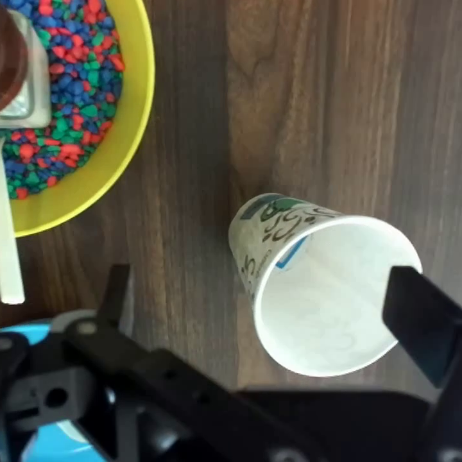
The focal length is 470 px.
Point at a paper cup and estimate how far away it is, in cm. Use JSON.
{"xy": [316, 254], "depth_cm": 30.6}
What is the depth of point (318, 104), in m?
0.32
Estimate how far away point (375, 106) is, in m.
0.33
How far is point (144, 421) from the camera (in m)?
0.10
